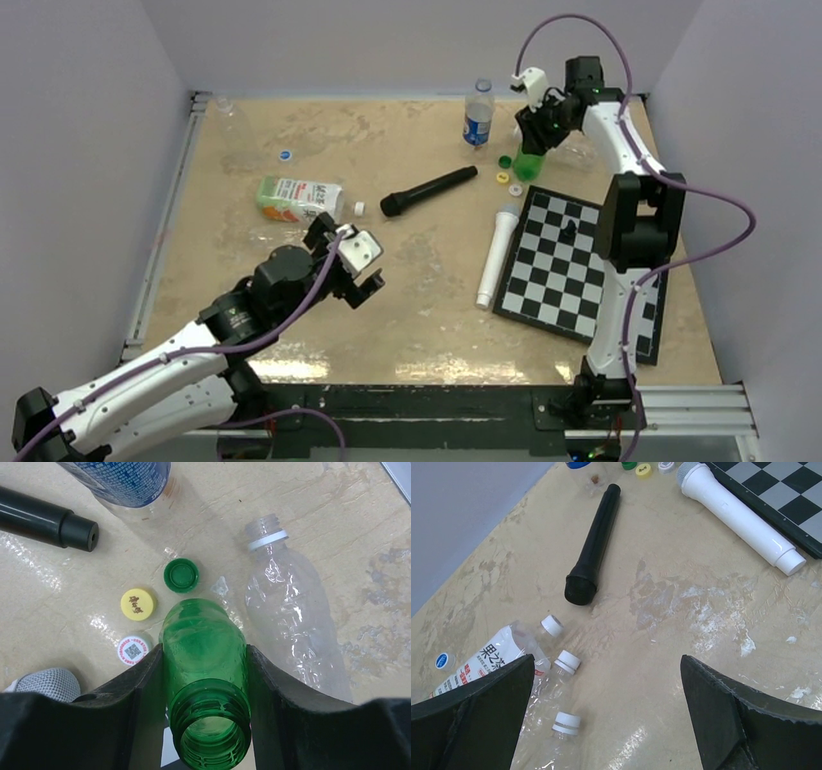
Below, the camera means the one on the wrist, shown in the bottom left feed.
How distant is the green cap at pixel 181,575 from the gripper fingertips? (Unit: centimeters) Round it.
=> The green cap at pixel 181,575 is 10 cm away.
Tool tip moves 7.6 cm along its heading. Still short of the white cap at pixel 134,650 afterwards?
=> No.
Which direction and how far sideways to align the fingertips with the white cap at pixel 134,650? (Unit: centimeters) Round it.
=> Roughly 7 cm to the left for the white cap at pixel 134,650.
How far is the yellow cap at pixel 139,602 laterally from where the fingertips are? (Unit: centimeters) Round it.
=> 6 cm to the left to line up with the yellow cap at pixel 139,602.
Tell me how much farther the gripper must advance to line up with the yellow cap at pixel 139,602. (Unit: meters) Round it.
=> 0.07 m more.
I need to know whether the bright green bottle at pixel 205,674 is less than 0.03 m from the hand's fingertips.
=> No.
